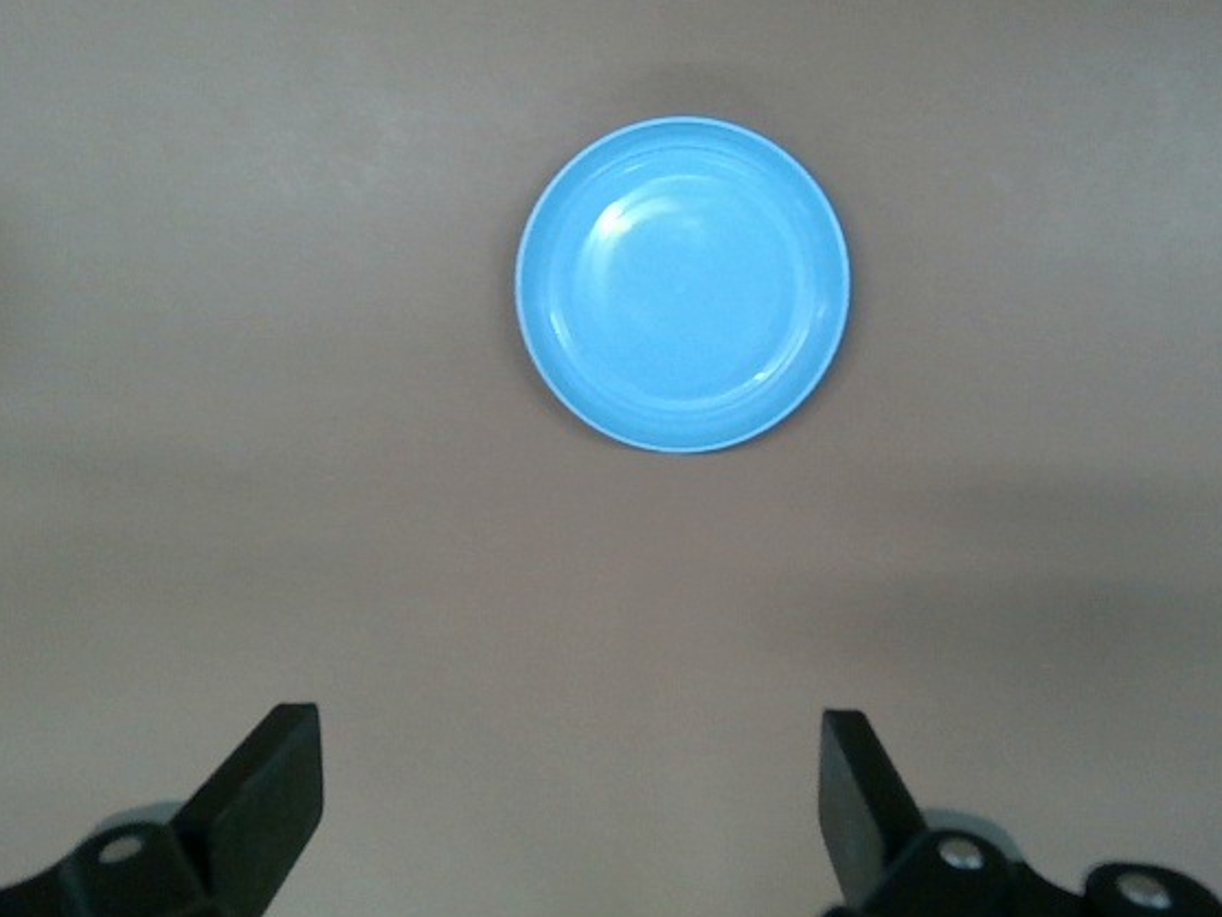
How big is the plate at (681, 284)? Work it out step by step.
Physical size: about 19.9 cm
Edges: (682, 117), (682, 450)
Size in pixels = 450 - 117 = 333 px
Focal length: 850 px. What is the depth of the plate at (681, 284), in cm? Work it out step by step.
Depth = focal length * physical size / size in pixels = 850 * 19.9 / 333 = 50.8 cm
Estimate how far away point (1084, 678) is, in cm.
54.4
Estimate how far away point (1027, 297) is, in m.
0.512
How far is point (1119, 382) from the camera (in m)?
0.515
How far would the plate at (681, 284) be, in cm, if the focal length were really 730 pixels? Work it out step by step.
Depth = focal length * physical size / size in pixels = 730 * 19.9 / 333 = 43.6 cm
